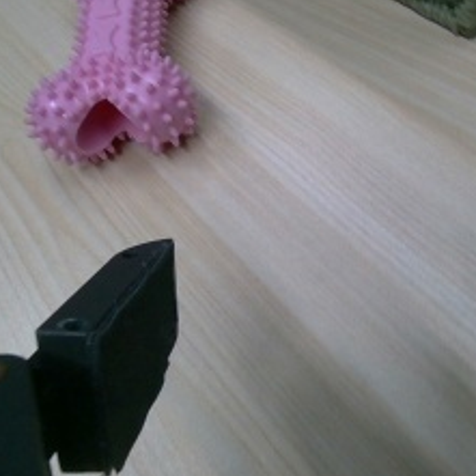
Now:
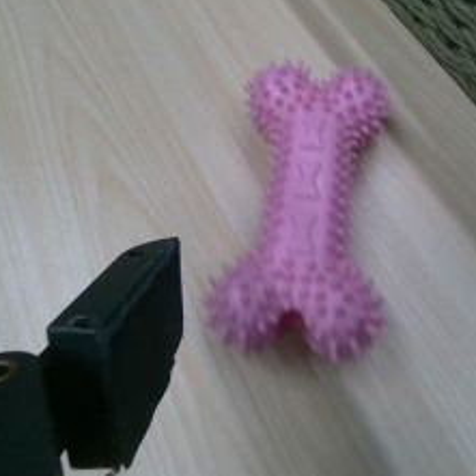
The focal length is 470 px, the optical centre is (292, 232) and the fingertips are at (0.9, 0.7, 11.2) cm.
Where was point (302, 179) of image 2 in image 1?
[104, 5]
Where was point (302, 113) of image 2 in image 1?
out of view
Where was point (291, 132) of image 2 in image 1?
out of view
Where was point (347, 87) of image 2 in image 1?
out of view
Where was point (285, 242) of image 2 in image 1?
[89, 50]
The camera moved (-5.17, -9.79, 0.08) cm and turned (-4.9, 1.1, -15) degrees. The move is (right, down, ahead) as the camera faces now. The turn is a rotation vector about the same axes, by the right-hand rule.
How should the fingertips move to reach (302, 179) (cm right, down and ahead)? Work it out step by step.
In image 1: (104, 5)
Lens distortion: small
Without the rotation = (104, 5) rotated by (4.9, -1.1, 15) degrees = (158, -94)
Parallax in y = -94 - 179 = -273 px
Pixels from centre = -94 - 232 = -326 px
Depth = (focal length · move down - pixels from centre · move ahead) / parallax = (470 · (-9.79) - (-326) · 0.08) / (-273) = (-4601.3 - (-26.08)) / (-273) = -4575.22 / (-273) = 16.8 cm
Right of the camera = (x - centre x) · depth / focal length = (302 - 292) · 16.8 / 470 = 0.4 cm
Down from the camera = (y - centre y) · depth / focal length = (179 - 232) · 16.8 / 470 = -1.9 cm
From the fingertips = (right, down, depth) - fingertips = (0.4, -1.9, 16.8) - (0.9, 0.7, 11.2) = (-0.5, -2.6, 5.6) cm
If I closed now, would that point be between the fingertips? no
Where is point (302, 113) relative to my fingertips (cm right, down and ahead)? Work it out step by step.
In image 1: out of view, so can't triangulate
Depth ≈ 17.9 cm
Right of the camera = (x - centre x) · depth / focal length = (302 - 292) · 17.9 / 470 = 0.4 cm
Down from the camera = (y - centre y) · depth / focal length = (113 - 232) · 17.9 / 470 = -4.5 cm
From the fingertips = (right, down, depth) - fingertips = (0.4, -4.5, 17.9) - (0.9, 0.7, 11.2) = (-0.5, -5.2, 6.7) cm
If I closed now, would that point be between the fingertips? no
